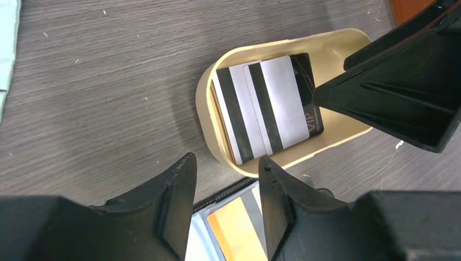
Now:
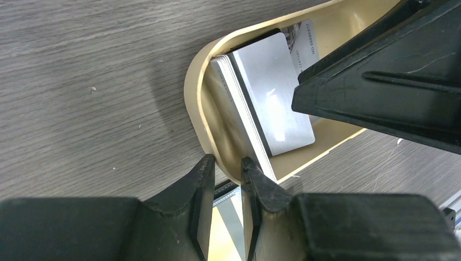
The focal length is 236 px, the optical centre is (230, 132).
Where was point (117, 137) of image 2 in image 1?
[161, 136]
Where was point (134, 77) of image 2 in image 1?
[175, 90]
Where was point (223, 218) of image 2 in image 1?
[245, 207]
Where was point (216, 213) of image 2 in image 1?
[239, 203]
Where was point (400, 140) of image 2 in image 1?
[398, 144]
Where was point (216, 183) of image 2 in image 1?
[238, 178]
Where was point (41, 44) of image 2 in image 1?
[113, 67]
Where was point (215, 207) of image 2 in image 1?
[239, 198]
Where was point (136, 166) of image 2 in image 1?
[175, 160]
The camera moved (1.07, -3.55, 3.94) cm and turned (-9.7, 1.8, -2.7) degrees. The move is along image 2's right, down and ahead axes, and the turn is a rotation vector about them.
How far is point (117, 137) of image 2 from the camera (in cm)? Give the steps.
Match in image 1: (161, 136)
Lens distortion: small
Without the rotation = (161, 136) rotated by (9.7, -1.8, 2.7) degrees = (153, 92)
Shift in y = 92 - 137 = -45 px
Pixels from centre = 92 - 132 = -40 px
Depth = (focal length * move down - pixels from centre * move ahead) / shift = (236 * (-3.55) - (-40) * 3.94) / (-45) = (-837.8 - (-157.6)) / (-45) = -680.2 / (-45) = 15.1 cm
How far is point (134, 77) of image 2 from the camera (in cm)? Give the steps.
Match in image 1: (175, 90)
Lens distortion: small
Without the rotation = (175, 90) rotated by (9.7, -1.8, 2.7) degrees = (167, 44)
Shift in x = 167 - 134 = 33 px
Pixels from centre = 167 - 230 = -63 px
Depth = (focal length * move right - pixels from centre * move ahead) / shift = (236 * 1.07 - (-63) * 3.94) / 33 = (252.52 - (-248.22)) / 33 = 500.74 / 33 = 15.2 cm
